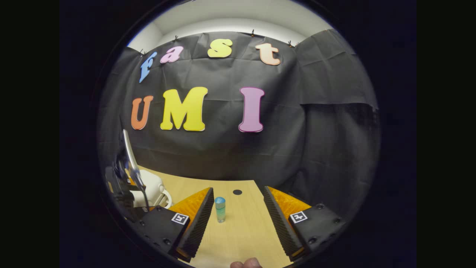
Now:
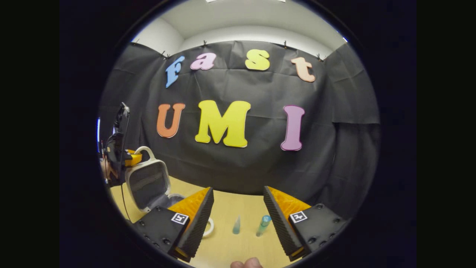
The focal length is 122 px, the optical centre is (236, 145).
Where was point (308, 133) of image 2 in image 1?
[270, 115]
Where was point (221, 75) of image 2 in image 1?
[184, 65]
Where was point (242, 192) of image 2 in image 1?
[209, 178]
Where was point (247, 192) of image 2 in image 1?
[213, 177]
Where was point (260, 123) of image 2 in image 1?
[218, 106]
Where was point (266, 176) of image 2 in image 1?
[227, 160]
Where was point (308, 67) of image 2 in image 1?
[274, 52]
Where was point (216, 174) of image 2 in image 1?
[182, 160]
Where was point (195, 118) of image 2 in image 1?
[160, 108]
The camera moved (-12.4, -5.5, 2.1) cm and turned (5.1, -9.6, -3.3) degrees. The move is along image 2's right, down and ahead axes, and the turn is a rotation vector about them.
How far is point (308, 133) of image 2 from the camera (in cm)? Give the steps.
In image 1: (270, 115)
Lens distortion: too large to triangulate
Estimated depth ≈ 75.4 cm
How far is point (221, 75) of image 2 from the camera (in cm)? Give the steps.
In image 1: (184, 65)
Lens distortion: too large to triangulate
Estimated depth ≈ 77.9 cm
